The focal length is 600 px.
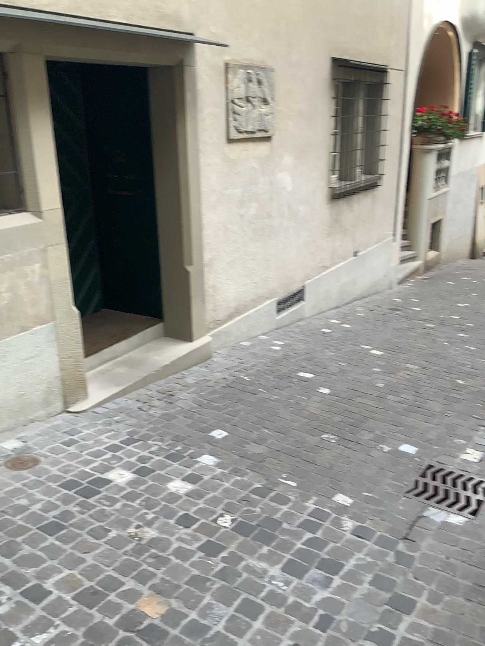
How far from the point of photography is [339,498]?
306 centimetres

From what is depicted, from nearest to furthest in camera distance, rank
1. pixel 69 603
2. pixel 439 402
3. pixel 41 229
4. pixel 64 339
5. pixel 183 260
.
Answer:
1. pixel 69 603
2. pixel 41 229
3. pixel 64 339
4. pixel 439 402
5. pixel 183 260

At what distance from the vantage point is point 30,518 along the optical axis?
8.70ft

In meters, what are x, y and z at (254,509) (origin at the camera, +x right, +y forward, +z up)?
(0.06, 2.88, -0.89)

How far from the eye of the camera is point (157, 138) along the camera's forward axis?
4.71 meters

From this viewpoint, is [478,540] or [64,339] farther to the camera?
[64,339]

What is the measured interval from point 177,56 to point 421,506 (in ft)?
11.0

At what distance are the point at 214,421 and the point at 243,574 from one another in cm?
155

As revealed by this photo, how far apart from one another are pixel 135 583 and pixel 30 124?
249cm

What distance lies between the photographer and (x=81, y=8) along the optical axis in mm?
3528

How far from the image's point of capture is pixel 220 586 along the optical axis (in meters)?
2.31

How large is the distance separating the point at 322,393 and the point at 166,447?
1.48 meters

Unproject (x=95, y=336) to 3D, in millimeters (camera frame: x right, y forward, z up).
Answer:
(-1181, 4847, -111)

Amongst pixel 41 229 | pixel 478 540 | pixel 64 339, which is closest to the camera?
pixel 478 540

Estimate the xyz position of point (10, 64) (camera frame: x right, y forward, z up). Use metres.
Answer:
(-1.29, 3.35, 1.44)

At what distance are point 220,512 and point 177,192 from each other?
2.69m

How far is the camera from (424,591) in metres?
2.38

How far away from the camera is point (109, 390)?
4147 mm

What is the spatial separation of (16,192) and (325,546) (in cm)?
266

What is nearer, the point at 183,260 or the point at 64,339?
the point at 64,339

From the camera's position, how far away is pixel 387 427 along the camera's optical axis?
4.00 m

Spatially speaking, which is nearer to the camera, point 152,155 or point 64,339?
point 64,339

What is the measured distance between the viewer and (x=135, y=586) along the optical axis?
2.27 meters
